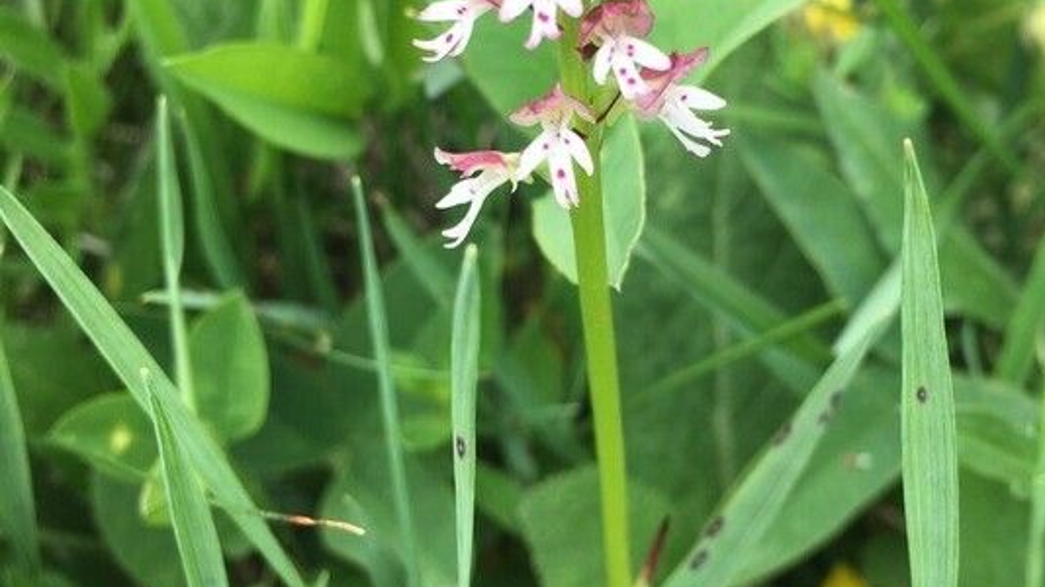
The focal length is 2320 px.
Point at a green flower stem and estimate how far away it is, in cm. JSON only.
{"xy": [601, 359], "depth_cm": 23.8}
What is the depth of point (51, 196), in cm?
30.8
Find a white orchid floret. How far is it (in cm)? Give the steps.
Pixel: (556, 143)
Opposite edges: (548, 92), (566, 208)
Span in the image = sqrt((566 - 548)**2 + (208 - 92)**2) = 117 px
Physical span ~ 1.1 cm
Depth = focal length * physical span / span in the image = 2320 * 1.1 / 117 = 21.8 cm
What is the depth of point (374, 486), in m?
0.295
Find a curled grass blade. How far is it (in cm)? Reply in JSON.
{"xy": [924, 452], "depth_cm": 22.3}
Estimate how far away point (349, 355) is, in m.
0.297
